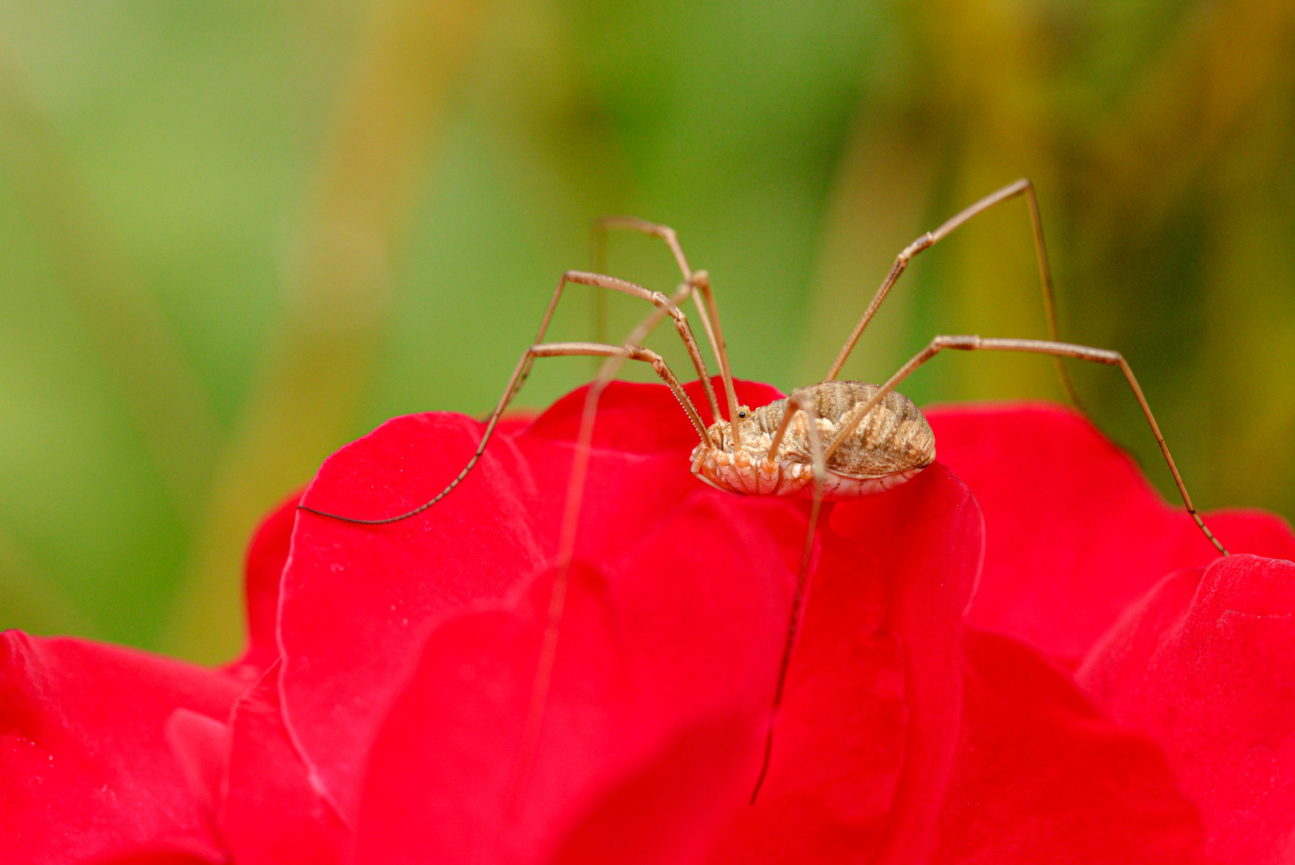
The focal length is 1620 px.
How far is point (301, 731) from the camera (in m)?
0.03
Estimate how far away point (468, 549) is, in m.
0.03
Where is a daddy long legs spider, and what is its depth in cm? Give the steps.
Location: (774, 432)
Edges: (308, 510), (1118, 355)
Size in pixels = √((1118 − 308)² + (510 − 355)²) = 825 px
Physical size ≈ 2.4 cm
Distance from the camera = focal length × physical size ÷ size in pixels = 1620 × 2.4 ÷ 825 = 4.7 cm
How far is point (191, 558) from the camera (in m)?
0.06
